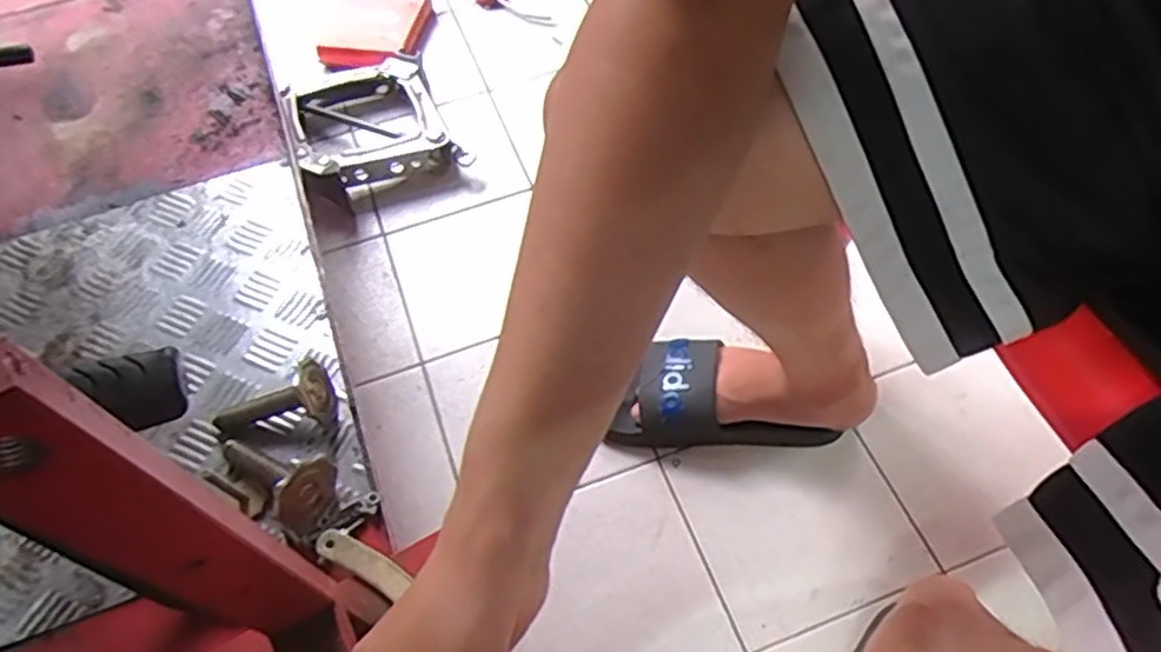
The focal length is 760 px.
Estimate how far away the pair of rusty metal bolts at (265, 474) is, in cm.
57.9
